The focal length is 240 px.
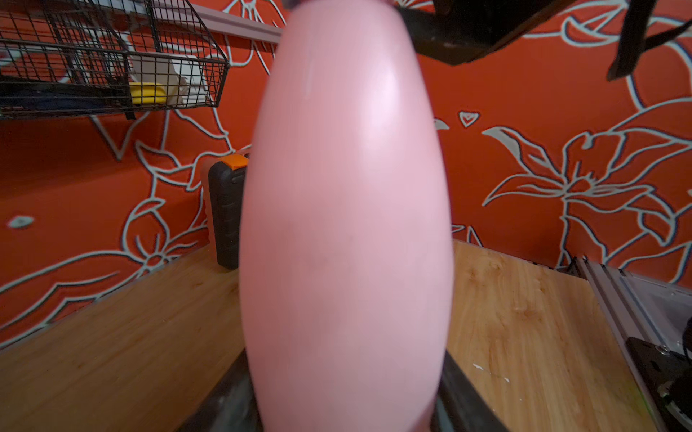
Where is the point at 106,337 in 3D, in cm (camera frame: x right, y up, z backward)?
(-32.1, -15.8, -31.7)

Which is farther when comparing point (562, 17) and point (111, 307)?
point (562, 17)

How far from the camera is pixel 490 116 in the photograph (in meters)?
0.525

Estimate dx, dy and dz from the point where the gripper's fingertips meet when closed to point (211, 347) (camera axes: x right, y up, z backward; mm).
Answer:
(-182, -119, -220)

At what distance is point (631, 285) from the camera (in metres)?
0.467

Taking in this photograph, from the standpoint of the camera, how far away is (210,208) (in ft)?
1.246

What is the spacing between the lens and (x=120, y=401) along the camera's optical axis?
258 millimetres

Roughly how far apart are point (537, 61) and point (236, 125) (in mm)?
631

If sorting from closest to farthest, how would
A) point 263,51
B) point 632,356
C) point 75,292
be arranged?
point 632,356 → point 75,292 → point 263,51

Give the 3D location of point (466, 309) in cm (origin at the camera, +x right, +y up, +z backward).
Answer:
(18.9, -15.3, -39.4)

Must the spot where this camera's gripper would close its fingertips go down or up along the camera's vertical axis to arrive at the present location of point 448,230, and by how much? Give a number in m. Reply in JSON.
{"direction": "up", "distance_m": 0.045}

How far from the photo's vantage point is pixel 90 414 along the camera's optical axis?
247mm

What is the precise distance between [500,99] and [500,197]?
0.203 metres

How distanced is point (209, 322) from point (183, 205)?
0.253 m

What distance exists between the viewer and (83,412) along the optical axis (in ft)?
0.815

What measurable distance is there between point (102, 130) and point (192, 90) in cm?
16.6

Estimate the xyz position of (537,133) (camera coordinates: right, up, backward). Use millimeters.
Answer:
(385, 146, -498)

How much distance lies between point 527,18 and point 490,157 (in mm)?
530

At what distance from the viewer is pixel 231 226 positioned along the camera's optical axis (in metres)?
0.395

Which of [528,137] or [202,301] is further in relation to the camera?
[528,137]

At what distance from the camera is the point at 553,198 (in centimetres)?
52.4

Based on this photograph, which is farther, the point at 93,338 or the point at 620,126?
the point at 620,126

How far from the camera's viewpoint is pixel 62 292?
0.354 m

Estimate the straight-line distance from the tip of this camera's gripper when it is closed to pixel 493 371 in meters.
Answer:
0.318

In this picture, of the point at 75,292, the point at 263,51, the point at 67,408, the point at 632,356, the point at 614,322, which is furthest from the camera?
the point at 263,51

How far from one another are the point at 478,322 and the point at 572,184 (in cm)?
36.0

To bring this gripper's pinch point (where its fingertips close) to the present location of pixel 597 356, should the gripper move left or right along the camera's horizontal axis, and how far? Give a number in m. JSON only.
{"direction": "right", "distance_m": 0.342}
